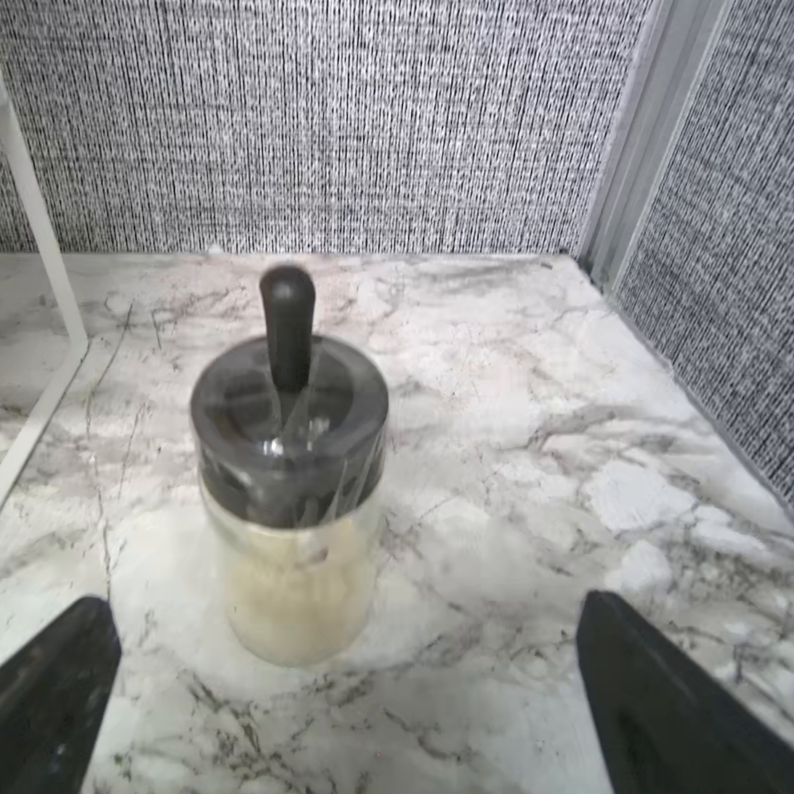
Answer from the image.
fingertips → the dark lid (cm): 5.3
